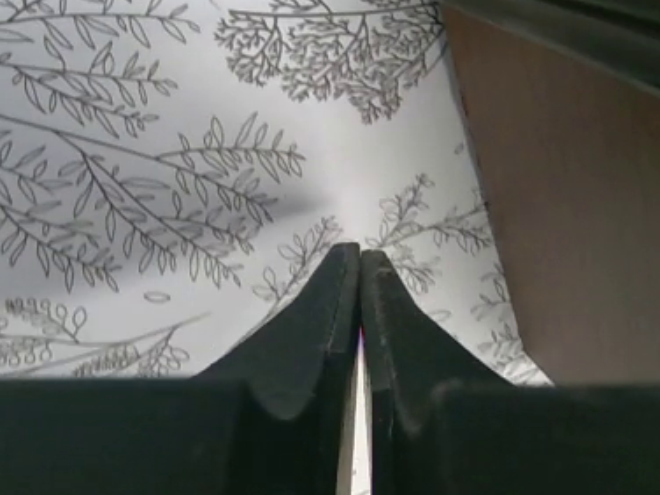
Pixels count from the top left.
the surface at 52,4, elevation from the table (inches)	0
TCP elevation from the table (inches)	1
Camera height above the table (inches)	6
